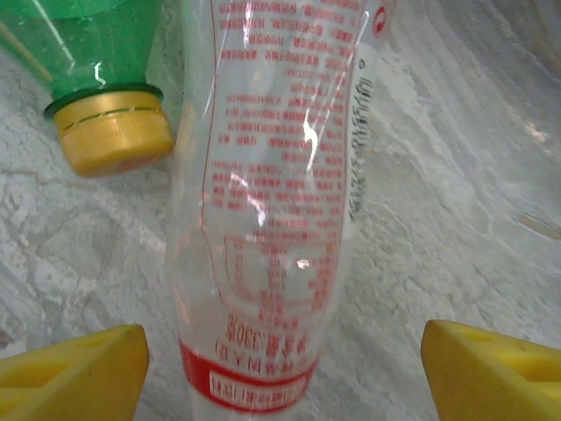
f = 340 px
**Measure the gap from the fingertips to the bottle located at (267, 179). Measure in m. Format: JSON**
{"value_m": 0.046}

